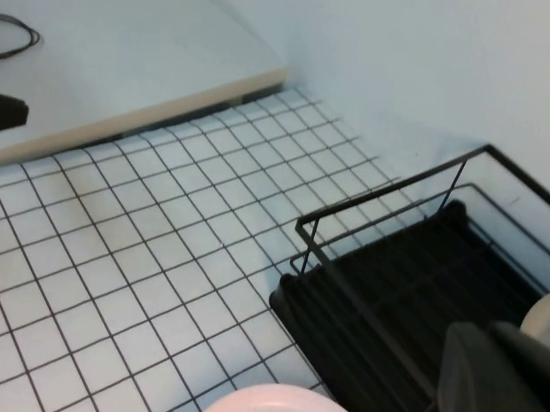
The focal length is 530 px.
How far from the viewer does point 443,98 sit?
0.703 meters

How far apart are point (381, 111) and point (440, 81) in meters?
0.115

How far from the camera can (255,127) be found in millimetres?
826

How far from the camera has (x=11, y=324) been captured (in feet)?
1.785

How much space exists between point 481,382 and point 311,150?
0.732m

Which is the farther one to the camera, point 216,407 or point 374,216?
point 374,216

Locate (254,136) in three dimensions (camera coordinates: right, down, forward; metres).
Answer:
(-0.032, -0.106, 0.811)

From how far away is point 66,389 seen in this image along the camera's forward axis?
51.1 cm

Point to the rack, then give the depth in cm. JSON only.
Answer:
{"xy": [388, 296], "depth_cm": 64.3}

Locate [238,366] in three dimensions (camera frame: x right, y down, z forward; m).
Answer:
(-0.038, 0.168, 0.557)

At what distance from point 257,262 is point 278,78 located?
394mm

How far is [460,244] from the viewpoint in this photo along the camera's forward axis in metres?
0.723

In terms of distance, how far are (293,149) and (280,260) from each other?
0.211m

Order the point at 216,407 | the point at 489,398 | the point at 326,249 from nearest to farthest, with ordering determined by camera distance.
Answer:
the point at 489,398
the point at 216,407
the point at 326,249

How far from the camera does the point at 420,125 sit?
2.456 feet

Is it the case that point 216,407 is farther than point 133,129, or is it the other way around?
point 133,129

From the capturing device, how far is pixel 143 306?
1.920 feet

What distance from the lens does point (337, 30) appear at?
0.815m
